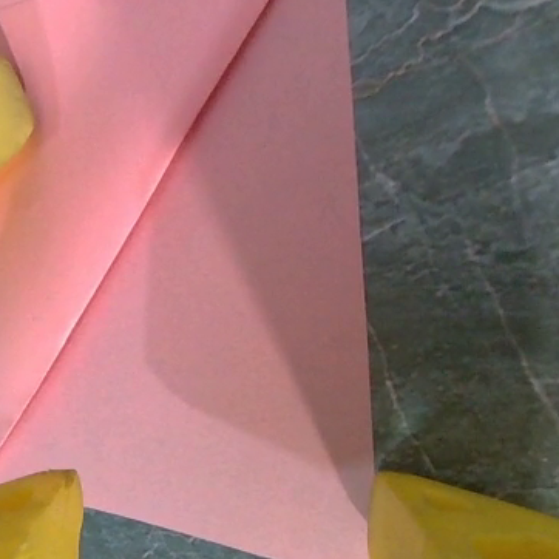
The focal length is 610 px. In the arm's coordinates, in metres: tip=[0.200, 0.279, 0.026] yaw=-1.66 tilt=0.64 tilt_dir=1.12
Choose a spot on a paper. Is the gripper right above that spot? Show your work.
Paper: at (155, 278)
Spot straight below the gripper: (267, 465)
Error right in the image ≈ -0.024 m
Error up in the image ≈ 0.030 m
Image right, in the arm's axes = (cos(yaw), sin(yaw)) = (cos(-1.66), sin(-1.66)) = (-0.089, -0.996)
Image up, in the arm's axes = (-sin(yaw), cos(yaw)) = (0.996, -0.089)
Move = error right × image right + error up × image up = -0.024 × (-0.089, -0.996) + 0.030 × (0.996, -0.089) = (0.032, 0.021) m
Goal = tip + move = (0.200, 0.279) + (0.032, 0.021) = (0.232, 0.300) m
Length of the move = √(0.032² + 0.021²) = 0.038 m
Lined up (within 0.02 m)? 0.038 ≥ 0.02, so no
